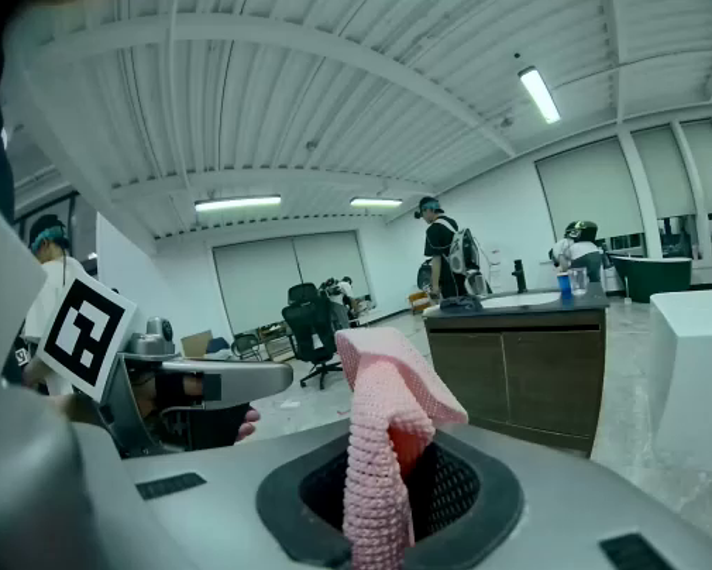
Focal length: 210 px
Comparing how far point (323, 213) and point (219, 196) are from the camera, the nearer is point (219, 196).
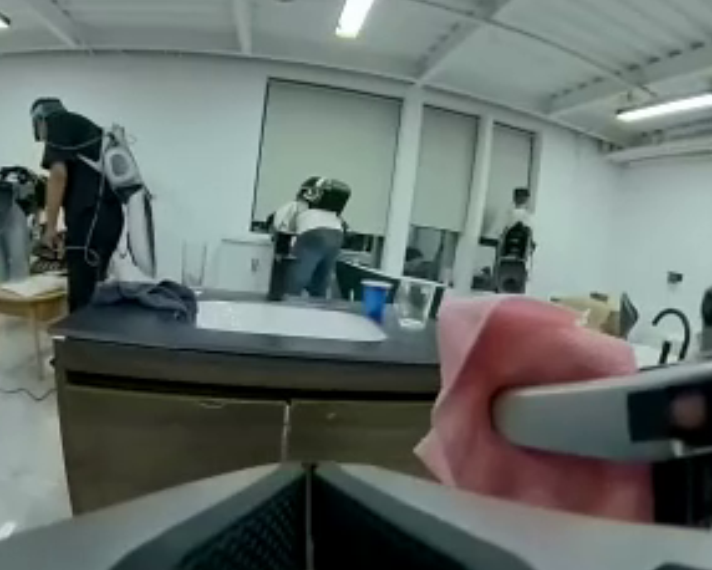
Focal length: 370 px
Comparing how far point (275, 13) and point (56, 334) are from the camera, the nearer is point (56, 334).
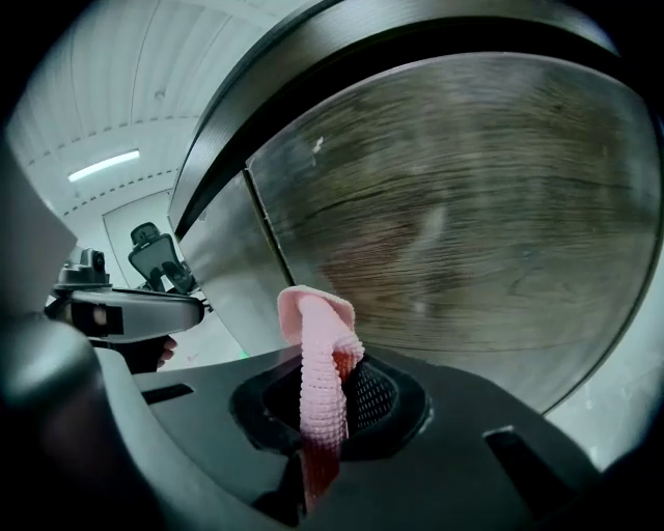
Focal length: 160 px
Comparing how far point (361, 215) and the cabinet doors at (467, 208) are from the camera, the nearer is the cabinet doors at (467, 208).
